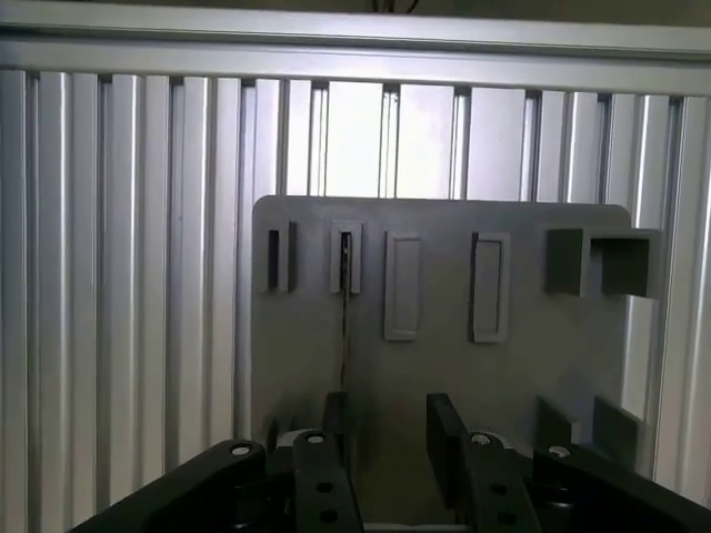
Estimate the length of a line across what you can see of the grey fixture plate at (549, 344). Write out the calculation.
True size ≈ 20.7 cm
Edges: (252, 357), (623, 367)
Size in the image = √((623 - 252)² + (367 - 357)²) = 371 px
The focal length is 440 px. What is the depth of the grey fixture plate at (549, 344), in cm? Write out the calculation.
Distance from the camera = focal length · true size / size in the image = 440 · 20.7 / 371 = 24.5 cm
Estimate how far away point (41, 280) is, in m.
0.25
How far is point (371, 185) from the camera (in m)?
0.24
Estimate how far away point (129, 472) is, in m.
0.25
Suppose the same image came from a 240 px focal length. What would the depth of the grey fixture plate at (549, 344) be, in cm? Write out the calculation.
Distance from the camera = focal length · true size / size in the image = 240 · 20.7 / 371 = 13.4 cm
